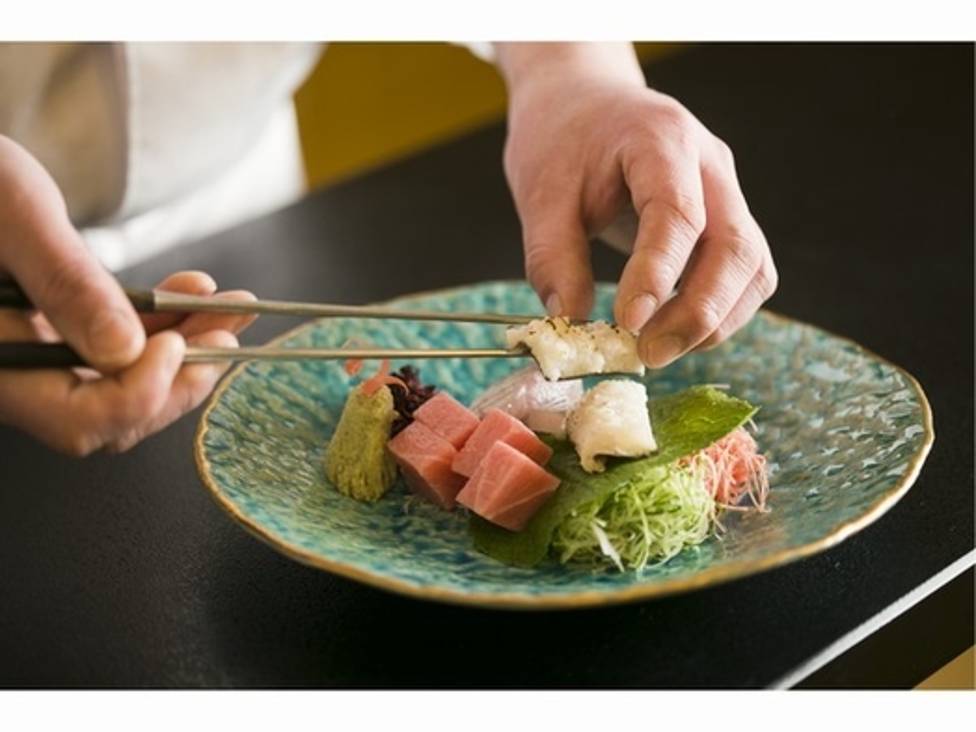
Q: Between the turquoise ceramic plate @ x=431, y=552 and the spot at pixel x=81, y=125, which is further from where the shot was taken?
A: The spot at pixel x=81, y=125
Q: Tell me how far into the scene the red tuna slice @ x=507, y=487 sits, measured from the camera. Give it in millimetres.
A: 752 mm
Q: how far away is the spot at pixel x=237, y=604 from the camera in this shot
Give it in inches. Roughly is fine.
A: 30 in
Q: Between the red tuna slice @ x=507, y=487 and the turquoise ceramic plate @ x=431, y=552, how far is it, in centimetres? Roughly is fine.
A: 4 cm
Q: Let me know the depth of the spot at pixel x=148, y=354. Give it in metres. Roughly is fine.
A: 0.70 m
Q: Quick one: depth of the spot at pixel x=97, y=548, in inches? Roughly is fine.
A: 31 in
